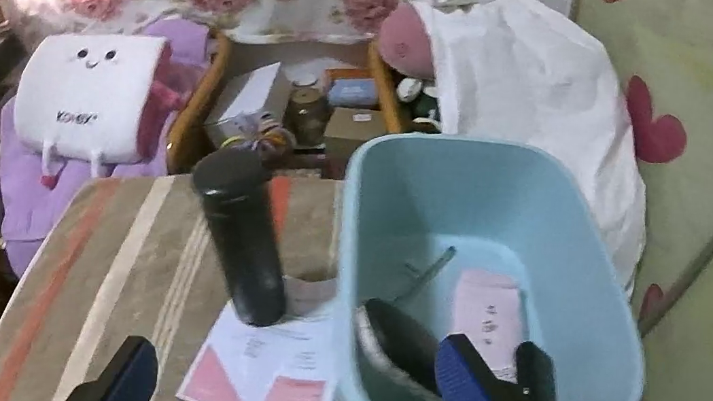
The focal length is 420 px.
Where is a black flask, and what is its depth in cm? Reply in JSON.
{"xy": [232, 178], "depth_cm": 34.2}
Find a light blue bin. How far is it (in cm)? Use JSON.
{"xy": [511, 211], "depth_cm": 47.9}
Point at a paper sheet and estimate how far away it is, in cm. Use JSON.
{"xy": [262, 377], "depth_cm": 42.5}
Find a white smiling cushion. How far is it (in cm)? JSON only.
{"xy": [85, 89], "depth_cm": 80.6}
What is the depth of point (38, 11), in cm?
101.6
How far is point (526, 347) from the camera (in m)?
0.363
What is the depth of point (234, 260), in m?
0.393
